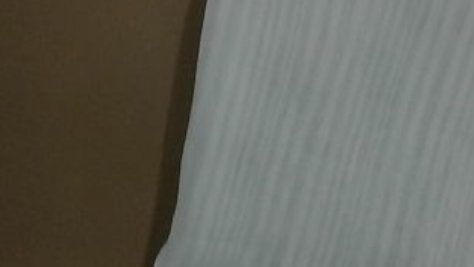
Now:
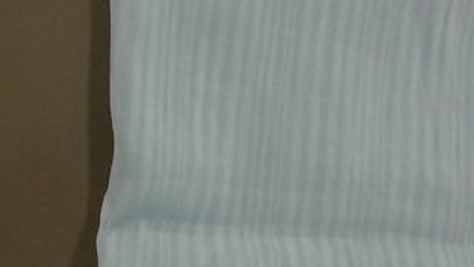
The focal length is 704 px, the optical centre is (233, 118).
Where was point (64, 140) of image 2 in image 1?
[127, 188]
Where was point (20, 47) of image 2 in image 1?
[97, 86]
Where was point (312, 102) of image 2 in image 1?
[388, 185]
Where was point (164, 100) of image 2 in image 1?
[235, 162]
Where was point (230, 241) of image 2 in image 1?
out of view
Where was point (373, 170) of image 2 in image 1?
[441, 265]
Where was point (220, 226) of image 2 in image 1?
out of view
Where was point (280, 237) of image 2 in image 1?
out of view
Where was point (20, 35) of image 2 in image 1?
[99, 74]
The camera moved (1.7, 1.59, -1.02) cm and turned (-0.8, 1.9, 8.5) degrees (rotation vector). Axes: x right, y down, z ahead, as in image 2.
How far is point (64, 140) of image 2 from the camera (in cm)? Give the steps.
Match in image 1: (127, 188)
Lens distortion: small
Without the rotation = (127, 188) rotated by (0.8, -1.9, -8.5) degrees = (114, 195)
Shift in y = 195 - 140 = 55 px
Pixels from centre = 195 - 118 = 77 px
Depth = (focal length * move down - pixels from centre * move ahead) / shift = (704 * 1.59 - 77 * (-1.02)) / 55 = (1119.36 - (-78.54)) / 55 = 1197.9 / 55 = 21.8 cm
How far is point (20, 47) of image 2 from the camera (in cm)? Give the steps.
Match in image 1: (97, 86)
Lens distortion: small
Without the rotation = (97, 86) rotated by (0.8, -1.9, -8.5) degrees = (69, 98)
Shift in y = 98 - 47 = 51 px
Pixels from centre = 98 - 118 = -20 px
Depth = (focal length * move down - pixels from centre * move ahead) / shift = (704 * 1.59 - (-20) * (-1.02)) / 51 = (1119.36 - 20.4) / 51 = 1098.96 / 51 = 21.5 cm
